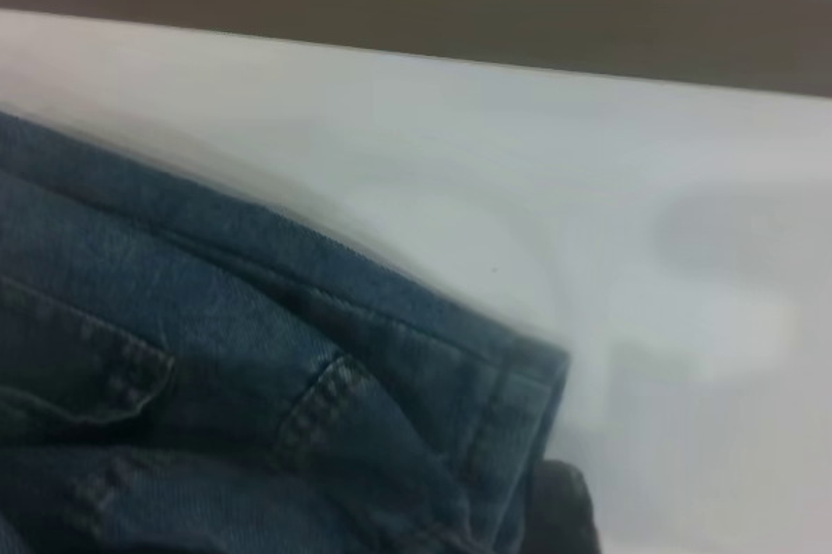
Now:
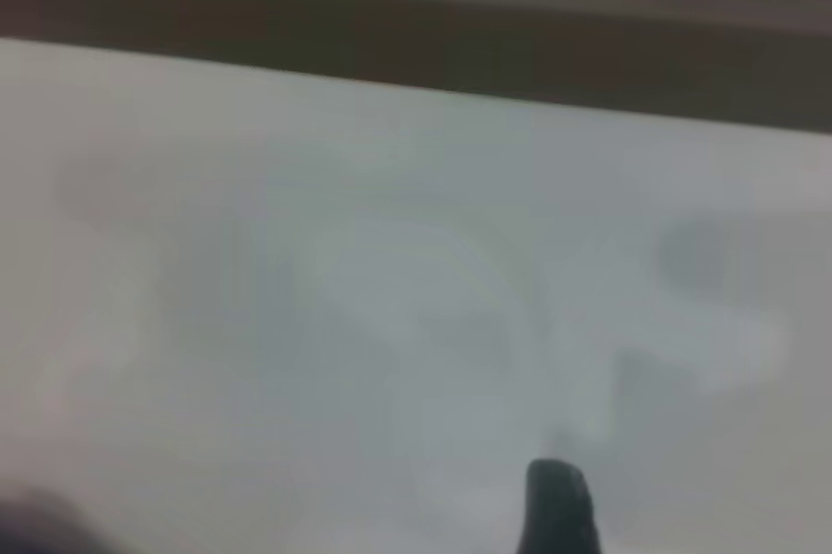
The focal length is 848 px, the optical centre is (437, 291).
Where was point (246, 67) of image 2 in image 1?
[222, 35]
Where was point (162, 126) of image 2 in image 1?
[134, 99]
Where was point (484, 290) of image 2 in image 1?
[475, 268]
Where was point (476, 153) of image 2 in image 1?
[464, 123]
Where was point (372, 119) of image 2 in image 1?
[355, 89]
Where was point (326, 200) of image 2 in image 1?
[307, 175]
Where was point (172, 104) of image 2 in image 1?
[144, 75]
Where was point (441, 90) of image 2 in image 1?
[427, 57]
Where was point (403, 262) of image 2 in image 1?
[389, 240]
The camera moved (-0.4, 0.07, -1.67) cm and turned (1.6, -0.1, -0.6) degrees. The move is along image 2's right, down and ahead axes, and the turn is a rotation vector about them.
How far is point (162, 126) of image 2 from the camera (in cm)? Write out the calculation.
Same point in image 1: (134, 99)
Lens distortion: small
Without the rotation = (134, 99) rotated by (-1.6, 0.1, 0.6) degrees = (139, 121)
Shift in x = 139 - 162 = -23 px
Pixels from centre = 139 - 437 = -298 px
Depth = (focal length * move right - pixels from centre * move ahead) / shift = (848 * (-0.4) - (-298) * (-1.67)) / (-23) = (-339.2 - 497.66) / (-23) = -836.86 / (-23) = 36.4 cm
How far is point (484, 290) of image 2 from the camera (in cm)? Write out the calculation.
Same point in image 1: (475, 268)
Lens distortion: small
Without the rotation = (475, 268) rotated by (-1.6, 0.1, 0.6) degrees = (477, 292)
Shift in x = 477 - 484 = -7 px, too small to triangulate
Depth: about 33.9 cm
